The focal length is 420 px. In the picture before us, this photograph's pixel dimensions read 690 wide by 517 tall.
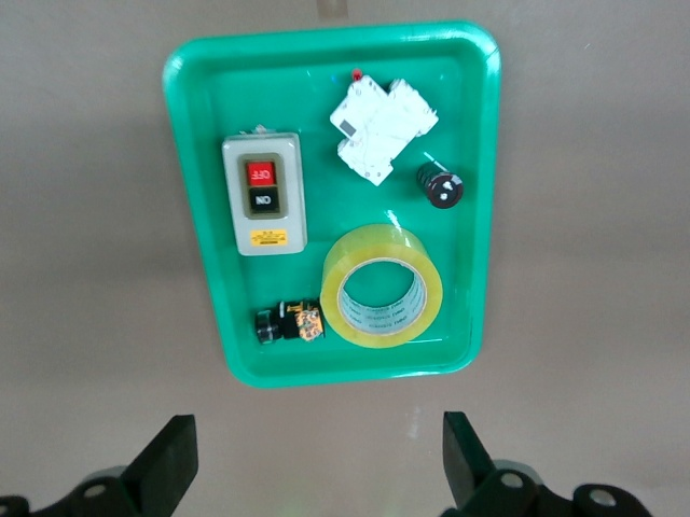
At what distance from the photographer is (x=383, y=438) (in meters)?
0.519

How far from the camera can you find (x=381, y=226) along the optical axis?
39.4cm

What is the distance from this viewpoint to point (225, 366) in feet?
1.523

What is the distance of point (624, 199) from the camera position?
401mm

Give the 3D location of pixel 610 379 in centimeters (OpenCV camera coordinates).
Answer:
(31.2, 13.9, 49.3)

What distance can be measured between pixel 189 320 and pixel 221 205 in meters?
0.141

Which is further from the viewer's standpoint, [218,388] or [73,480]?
[73,480]

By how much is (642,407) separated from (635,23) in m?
0.435

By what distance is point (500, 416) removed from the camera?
20.14 inches

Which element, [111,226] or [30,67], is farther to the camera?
[111,226]

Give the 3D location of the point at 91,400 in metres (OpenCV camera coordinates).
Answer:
(-0.296, 0.158, 0.477)

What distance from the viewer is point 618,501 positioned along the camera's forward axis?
0.302 ft

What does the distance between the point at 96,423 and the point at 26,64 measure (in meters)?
0.387

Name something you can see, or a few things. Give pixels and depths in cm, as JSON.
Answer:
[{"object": "tape", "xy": [360, 251], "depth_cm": 36.2}, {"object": "green tray", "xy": [220, 282], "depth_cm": 38.8}]

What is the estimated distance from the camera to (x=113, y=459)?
1.693 ft

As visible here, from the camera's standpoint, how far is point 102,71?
0.338 m

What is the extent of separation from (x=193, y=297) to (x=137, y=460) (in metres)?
0.326

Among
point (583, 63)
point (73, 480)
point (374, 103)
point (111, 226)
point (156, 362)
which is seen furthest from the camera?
point (73, 480)
